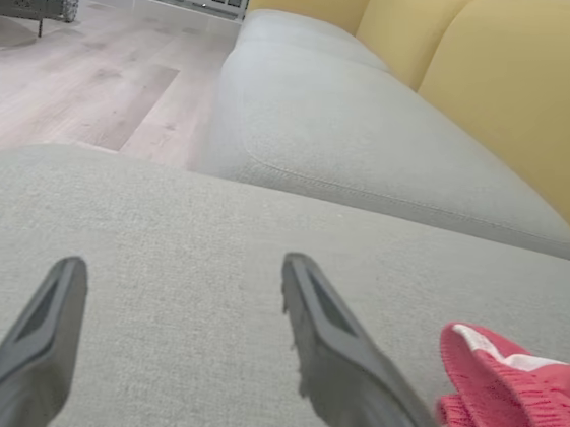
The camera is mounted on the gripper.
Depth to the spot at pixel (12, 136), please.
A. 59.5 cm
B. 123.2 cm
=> B
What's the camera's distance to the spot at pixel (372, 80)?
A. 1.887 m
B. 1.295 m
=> B
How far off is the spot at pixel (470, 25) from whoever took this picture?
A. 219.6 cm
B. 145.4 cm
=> B
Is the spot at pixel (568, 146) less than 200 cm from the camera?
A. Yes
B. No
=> A
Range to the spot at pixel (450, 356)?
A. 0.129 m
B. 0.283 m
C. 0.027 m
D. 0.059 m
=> B
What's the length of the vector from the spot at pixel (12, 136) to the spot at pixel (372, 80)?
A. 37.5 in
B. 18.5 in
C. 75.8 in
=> A
